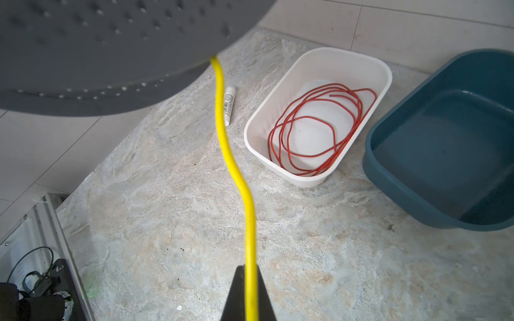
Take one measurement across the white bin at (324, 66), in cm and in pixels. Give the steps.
Actual span ≈ 25.2 cm
Opposite edges: (273, 171), (354, 52)
Span in pixels = √((354 - 273)² + (171 - 52)²) = 144 px
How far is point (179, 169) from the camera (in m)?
0.41
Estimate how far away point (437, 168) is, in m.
0.27
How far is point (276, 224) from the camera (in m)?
0.31
